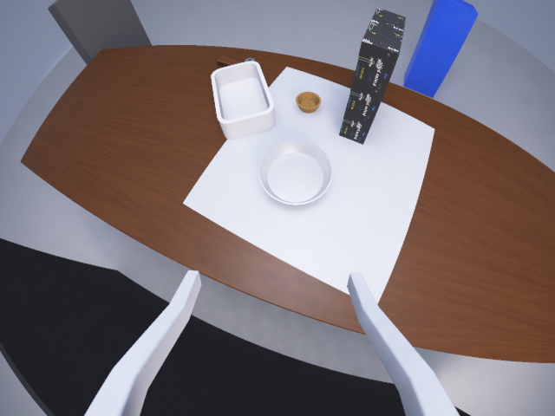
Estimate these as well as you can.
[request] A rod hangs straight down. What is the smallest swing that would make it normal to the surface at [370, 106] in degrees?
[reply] 90
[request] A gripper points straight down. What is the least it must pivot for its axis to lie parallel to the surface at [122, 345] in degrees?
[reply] 0
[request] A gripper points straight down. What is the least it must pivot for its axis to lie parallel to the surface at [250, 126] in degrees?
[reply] 0
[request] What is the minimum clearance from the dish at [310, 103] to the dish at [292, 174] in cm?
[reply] 8.4
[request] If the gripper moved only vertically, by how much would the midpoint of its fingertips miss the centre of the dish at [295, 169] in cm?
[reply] 18.8
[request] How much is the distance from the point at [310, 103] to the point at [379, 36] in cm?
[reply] 23.7
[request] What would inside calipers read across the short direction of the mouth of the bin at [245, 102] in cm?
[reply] 9.2
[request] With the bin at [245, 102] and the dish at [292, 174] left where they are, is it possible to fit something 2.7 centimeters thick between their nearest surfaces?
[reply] Yes
